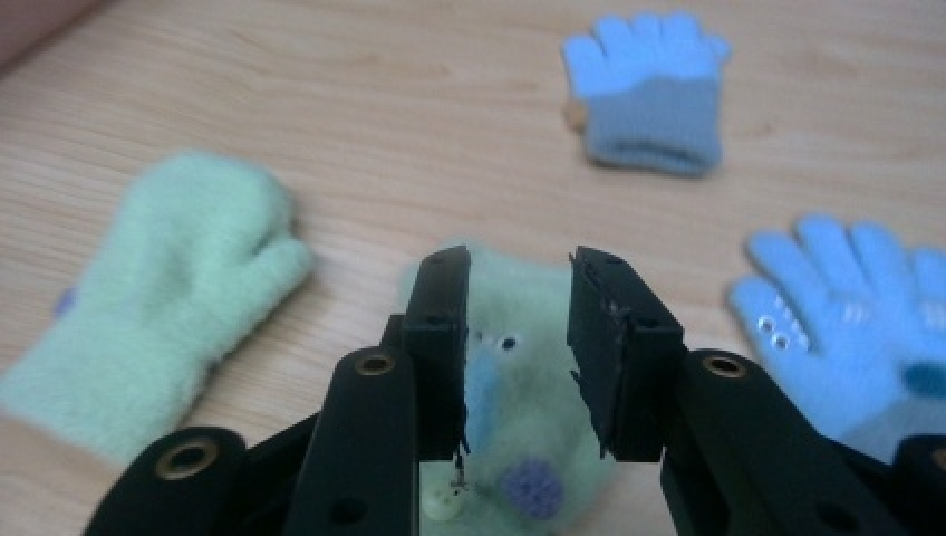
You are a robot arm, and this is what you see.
Prompt: What is the distance between the camera and the grey cuff at [652, 128]? Report lengths in centimetres.
Response: Maybe 21.1 centimetres.

Prompt: Give your best guess for how wide the grey cuff at [652, 128] is. Report lengths in centimetres.
Response: Just about 5.8 centimetres.

Prompt: Find the distance between the green mitten at [199, 262] and the camera. Report lengths in centimetres.
Response: 16.9 centimetres from the camera.

